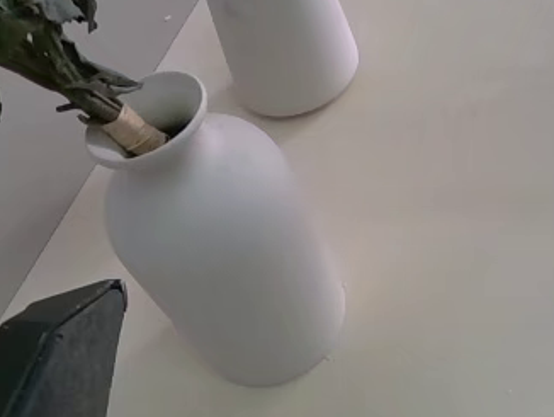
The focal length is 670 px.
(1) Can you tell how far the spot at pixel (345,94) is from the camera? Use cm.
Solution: ~41.9 cm
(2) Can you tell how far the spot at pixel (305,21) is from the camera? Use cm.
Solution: ~38.2 cm
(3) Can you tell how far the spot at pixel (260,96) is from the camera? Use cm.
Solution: ~41.5 cm
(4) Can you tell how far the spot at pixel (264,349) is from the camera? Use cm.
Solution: ~28.6 cm
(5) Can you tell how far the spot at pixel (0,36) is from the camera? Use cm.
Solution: ~18.9 cm
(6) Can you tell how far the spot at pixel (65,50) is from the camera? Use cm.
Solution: ~20.5 cm
